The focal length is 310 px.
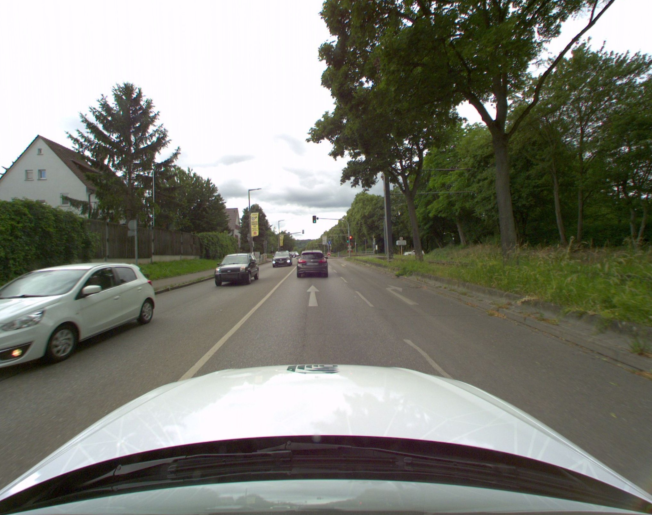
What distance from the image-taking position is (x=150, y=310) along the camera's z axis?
7.22m

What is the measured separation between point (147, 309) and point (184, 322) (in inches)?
41.3

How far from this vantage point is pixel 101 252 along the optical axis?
647 inches

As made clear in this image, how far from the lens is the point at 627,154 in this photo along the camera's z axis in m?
16.9

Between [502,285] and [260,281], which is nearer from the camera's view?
[502,285]

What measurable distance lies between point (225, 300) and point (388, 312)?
5334 mm

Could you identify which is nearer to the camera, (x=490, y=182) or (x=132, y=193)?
(x=132, y=193)

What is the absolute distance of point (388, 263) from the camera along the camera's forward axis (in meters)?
21.2

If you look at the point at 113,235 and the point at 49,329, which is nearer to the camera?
the point at 49,329

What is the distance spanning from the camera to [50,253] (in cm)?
1280

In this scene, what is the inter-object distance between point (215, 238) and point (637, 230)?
33.9 m

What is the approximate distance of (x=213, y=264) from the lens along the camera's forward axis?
95.8ft

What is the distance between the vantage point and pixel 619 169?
17.6 meters

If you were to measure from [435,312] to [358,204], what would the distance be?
68.4m

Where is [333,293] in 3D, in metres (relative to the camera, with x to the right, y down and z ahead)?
(0.19, 1.21, 10.92)

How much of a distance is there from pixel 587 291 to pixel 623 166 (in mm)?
16822

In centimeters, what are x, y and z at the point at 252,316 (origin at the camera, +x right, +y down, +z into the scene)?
(-173, 134, 712)

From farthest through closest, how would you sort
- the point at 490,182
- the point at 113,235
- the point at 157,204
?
1. the point at 490,182
2. the point at 157,204
3. the point at 113,235

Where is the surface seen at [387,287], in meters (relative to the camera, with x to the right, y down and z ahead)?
(2.31, 1.15, 12.22)

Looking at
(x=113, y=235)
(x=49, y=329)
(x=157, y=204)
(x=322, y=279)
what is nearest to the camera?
(x=49, y=329)

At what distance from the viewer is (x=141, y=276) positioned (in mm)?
7369

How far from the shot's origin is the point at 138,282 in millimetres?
6782

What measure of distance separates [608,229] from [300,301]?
23.5 m
